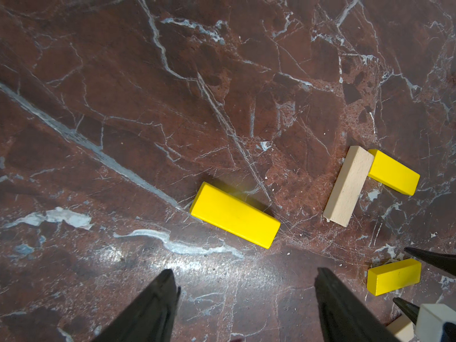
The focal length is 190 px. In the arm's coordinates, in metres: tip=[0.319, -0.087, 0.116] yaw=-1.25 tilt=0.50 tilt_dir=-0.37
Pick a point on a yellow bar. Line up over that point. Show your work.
Yellow bar: pixel (217, 208)
Where the gripper would land: (214, 219)
Offset right in the picture ~ 0.003 m
Offset up in the picture ~ 0.009 m
Picture right, in the arm's axes = (cos(yaw), sin(yaw)) = (cos(-1.25), sin(-1.25)) = (0.315, -0.949)
Picture up, in the arm's axes = (-sin(yaw), cos(yaw)) = (0.949, 0.315)
Move = offset right * picture right + offset up * picture up = 0.003 * (0.315, -0.949) + 0.009 * (0.949, 0.315) = (0.009, 0.000) m
Target = tip + move = (0.319, -0.087) + (0.009, 0.000) = (0.328, -0.087) m
Distance to move = sqrt(0.009**2 + 0.000**2) = 0.009 m
Already lined up (within 0.02 m)? 0.009 < 0.02, so yes
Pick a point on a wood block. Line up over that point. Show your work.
Wood block: pixel (358, 160)
Where the gripper would land: (214, 219)
Offset right in the picture ~ 0.172 m
Offset up in the picture ~ 0.047 m
Picture right, in the arm's axes = (cos(yaw), sin(yaw)) = (cos(-1.25), sin(-1.25)) = (0.315, -0.949)
Picture up, in the arm's axes = (-sin(yaw), cos(yaw)) = (0.949, 0.315)
Move = offset right * picture right + offset up * picture up = 0.172 * (0.315, -0.949) + 0.047 * (0.949, 0.315) = (0.099, -0.148) m
Target = tip + move = (0.319, -0.087) + (0.099, -0.148) = (0.418, -0.235) m
Distance to move = sqrt(0.099**2 + (-0.148)**2) = 0.178 m
Already lined up (within 0.02 m)? 0.178 >= 0.02, so no
